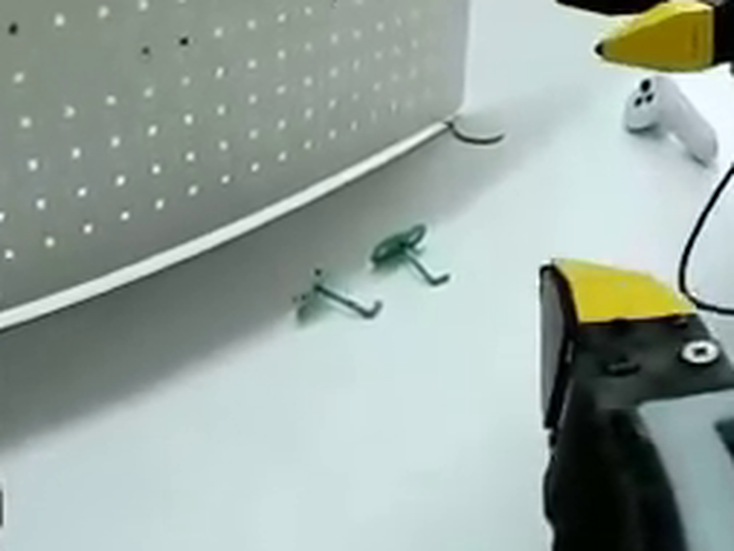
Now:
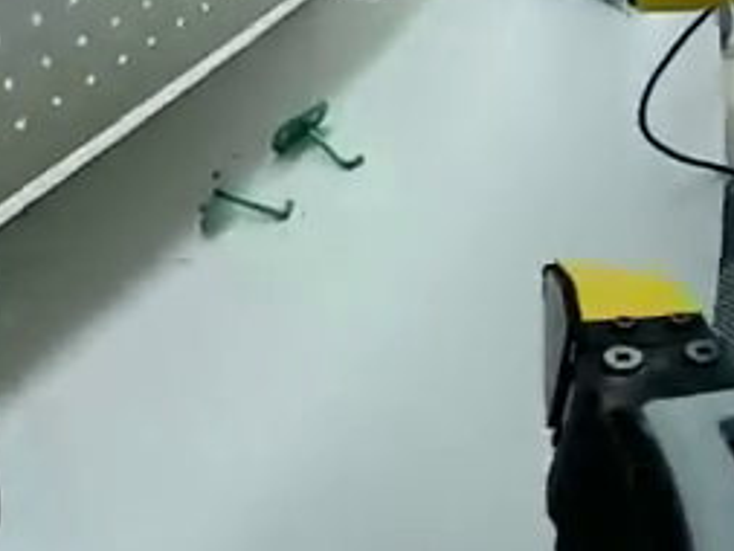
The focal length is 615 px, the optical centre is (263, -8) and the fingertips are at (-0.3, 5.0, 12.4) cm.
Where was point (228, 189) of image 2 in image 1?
[326, 285]
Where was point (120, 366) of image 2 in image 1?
[199, 414]
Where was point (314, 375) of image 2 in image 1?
[371, 443]
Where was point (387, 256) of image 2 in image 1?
[455, 357]
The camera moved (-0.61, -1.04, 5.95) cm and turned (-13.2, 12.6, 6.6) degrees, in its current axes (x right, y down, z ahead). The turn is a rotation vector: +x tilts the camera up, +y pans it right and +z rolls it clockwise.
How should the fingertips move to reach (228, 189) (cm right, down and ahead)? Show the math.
Match in image 1: (326, 285)
Lens distortion: too large to triangulate
Depth ≈ 32.8 cm
Right of the camera ≈ -2.0 cm
Down from the camera ≈ 10.9 cm
Offset = (right, down, depth) - fingertips = (-2.0, 10.9, 32.8) - (-0.3, 5.0, 12.4) = (-1.7, 5.9, 20.4) cm
Between the fingers? no
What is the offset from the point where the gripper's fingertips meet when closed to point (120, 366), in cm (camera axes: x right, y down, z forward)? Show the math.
Match in image 1: (199, 414)
Lens distortion: too large to triangulate
Depth ≈ 22.7 cm
Right of the camera ≈ -6.2 cm
Down from the camera ≈ 16.3 cm
Offset = (right, down, depth) - fingertips = (-6.2, 16.3, 22.7) - (-0.3, 5.0, 12.4) = (-5.9, 11.3, 10.3) cm
Between the fingers? no
